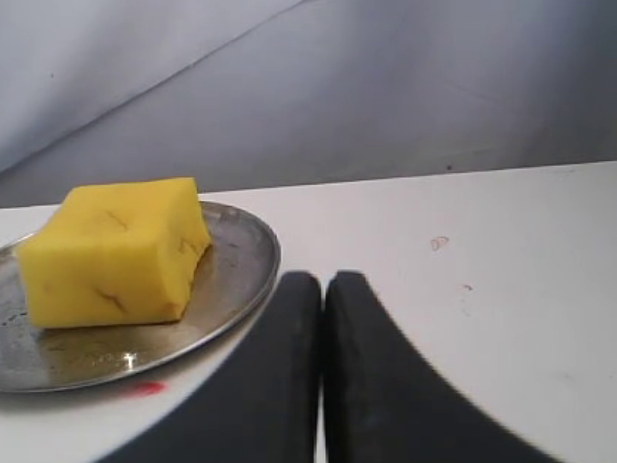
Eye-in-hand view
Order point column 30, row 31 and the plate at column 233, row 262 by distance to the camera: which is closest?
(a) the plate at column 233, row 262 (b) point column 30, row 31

a

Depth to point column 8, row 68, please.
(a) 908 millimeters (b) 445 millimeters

a

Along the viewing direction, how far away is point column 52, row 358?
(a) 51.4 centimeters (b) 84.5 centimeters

a

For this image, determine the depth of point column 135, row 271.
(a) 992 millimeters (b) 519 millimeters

b

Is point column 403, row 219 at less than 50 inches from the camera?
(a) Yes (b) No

a

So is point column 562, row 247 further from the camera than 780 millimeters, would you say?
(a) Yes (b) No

b

